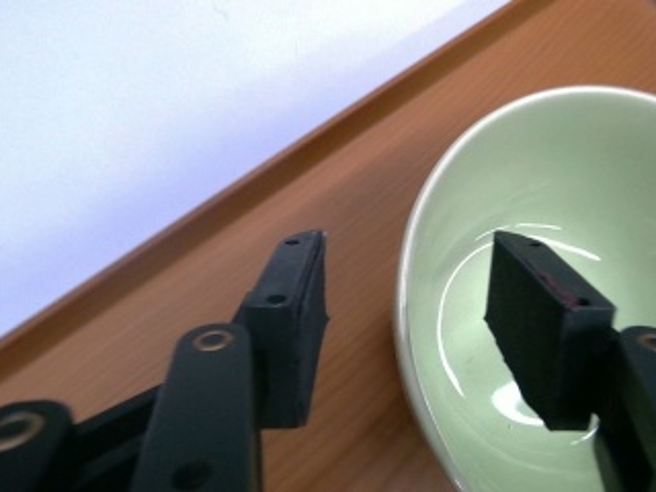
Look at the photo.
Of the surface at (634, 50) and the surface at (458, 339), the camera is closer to the surface at (458, 339).
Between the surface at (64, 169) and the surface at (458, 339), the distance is 15.2 cm.
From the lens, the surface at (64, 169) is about 16.5 cm away.
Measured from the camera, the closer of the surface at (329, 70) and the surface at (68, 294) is the surface at (68, 294).
